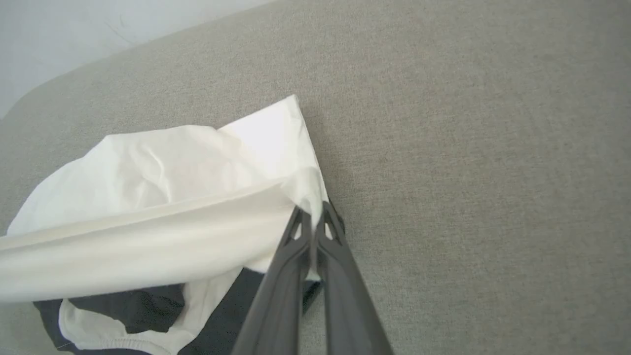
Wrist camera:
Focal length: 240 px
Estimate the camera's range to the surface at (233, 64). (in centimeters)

It's about 29.4 centimeters away.

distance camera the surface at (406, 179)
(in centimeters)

The depth is 18.9 centimeters.

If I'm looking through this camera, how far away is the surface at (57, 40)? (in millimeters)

I'd estimate 551 millimeters.

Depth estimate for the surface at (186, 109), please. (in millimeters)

Somewhere near 274 millimeters.

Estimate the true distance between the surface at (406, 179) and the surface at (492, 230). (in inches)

The distance is about 2.6 inches.

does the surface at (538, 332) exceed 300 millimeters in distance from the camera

No

